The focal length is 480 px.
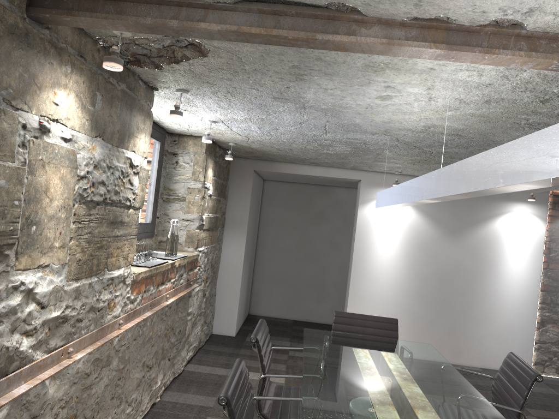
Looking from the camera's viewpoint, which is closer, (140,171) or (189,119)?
(140,171)

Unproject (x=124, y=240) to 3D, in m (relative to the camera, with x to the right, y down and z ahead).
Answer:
(-0.84, 0.17, 2.63)

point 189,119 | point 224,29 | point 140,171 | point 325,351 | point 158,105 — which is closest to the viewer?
point 224,29

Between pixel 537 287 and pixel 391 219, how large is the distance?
1.85 meters

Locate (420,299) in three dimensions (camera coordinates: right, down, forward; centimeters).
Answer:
(165, 106, 569)

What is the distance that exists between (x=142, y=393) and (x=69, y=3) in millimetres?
2533

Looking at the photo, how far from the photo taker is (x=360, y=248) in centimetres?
574

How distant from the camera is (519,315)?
563 cm

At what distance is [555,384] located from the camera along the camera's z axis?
16.6 feet

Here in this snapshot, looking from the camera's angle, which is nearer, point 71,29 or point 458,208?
point 71,29

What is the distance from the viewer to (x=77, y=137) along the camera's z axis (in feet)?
6.58

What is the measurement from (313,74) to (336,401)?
1464mm

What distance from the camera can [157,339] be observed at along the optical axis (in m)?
3.50

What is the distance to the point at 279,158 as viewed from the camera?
5.51 meters

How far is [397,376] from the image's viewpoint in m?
2.59

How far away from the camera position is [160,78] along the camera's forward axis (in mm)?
2583

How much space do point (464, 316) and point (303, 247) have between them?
244 cm

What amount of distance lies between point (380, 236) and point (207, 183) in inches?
88.9

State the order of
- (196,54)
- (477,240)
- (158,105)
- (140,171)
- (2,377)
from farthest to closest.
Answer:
(477,240) > (158,105) > (140,171) > (196,54) > (2,377)

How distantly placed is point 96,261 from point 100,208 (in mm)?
254

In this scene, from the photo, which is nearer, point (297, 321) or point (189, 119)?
point (189, 119)

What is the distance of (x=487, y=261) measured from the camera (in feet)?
18.6

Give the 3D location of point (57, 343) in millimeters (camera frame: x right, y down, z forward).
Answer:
(-930, 564, 2030)
